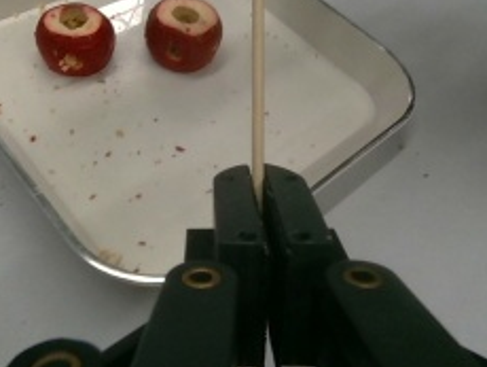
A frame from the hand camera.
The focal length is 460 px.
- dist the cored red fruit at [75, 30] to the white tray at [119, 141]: 44 mm
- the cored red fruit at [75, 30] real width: 29 mm
